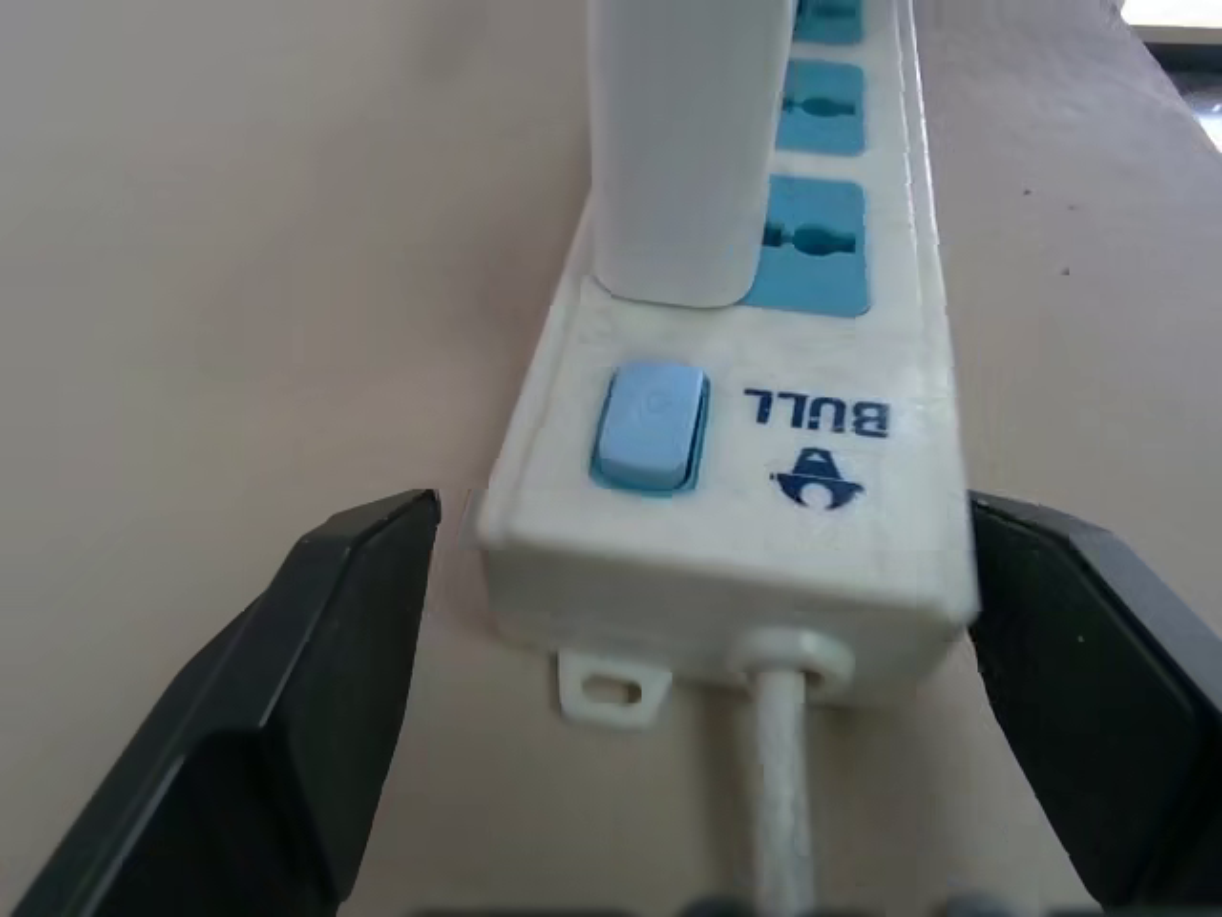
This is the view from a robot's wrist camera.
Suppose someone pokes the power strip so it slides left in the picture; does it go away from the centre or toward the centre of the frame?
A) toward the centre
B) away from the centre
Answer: A
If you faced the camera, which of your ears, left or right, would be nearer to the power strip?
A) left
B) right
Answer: A
